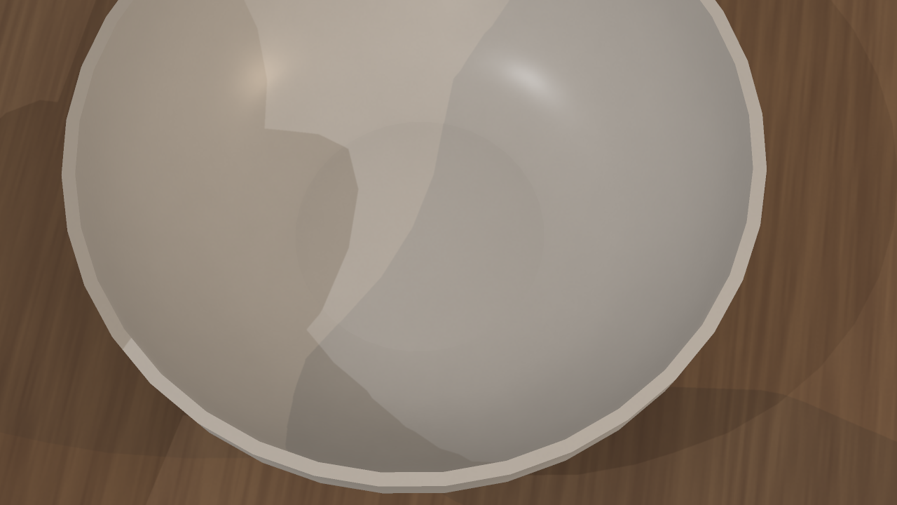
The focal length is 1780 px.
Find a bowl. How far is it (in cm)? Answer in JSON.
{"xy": [413, 220], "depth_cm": 44.2}
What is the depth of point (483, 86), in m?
0.454
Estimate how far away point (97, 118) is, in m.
0.407
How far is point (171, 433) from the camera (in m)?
0.426
